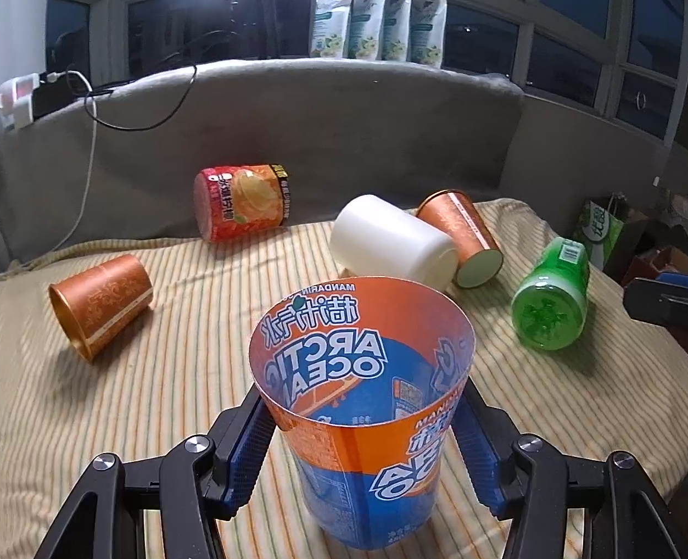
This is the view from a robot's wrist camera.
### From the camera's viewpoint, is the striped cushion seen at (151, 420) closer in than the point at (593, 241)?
Yes.

